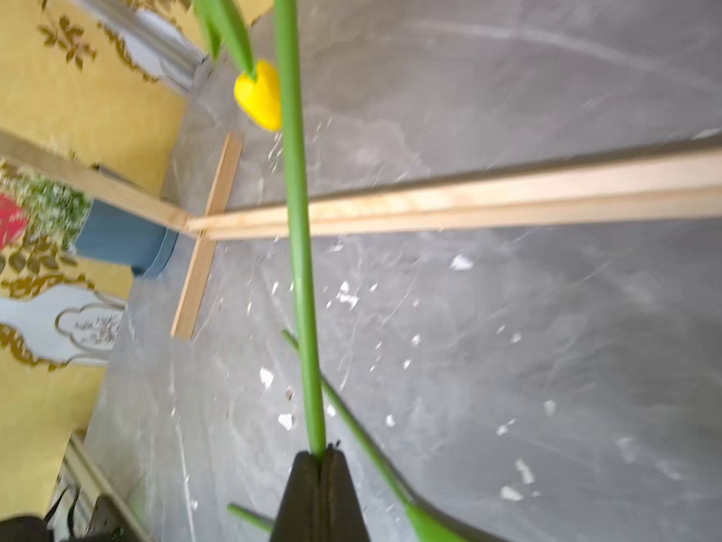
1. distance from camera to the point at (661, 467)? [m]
approximately 0.183 metres
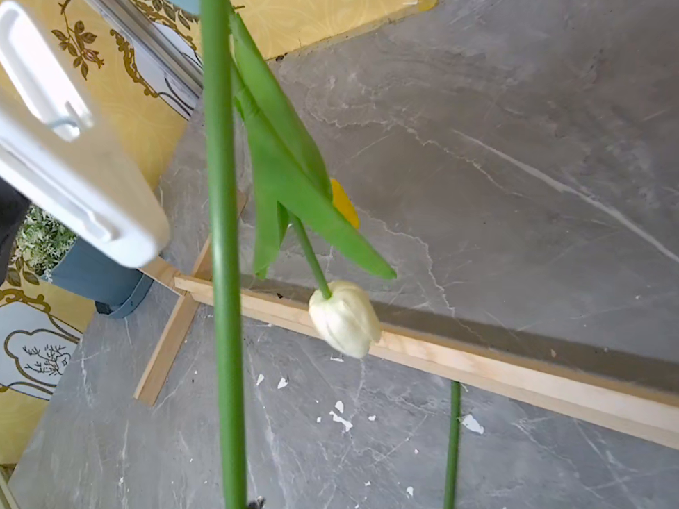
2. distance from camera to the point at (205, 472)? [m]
approximately 0.423 metres
